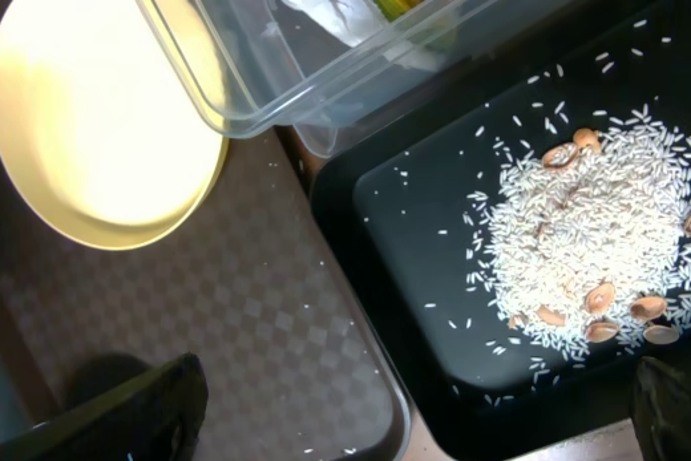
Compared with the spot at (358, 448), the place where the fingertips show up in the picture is higher.
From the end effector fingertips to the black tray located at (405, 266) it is 0.173 metres.
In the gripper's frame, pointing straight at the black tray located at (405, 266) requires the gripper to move down.
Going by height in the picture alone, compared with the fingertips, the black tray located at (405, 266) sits higher.
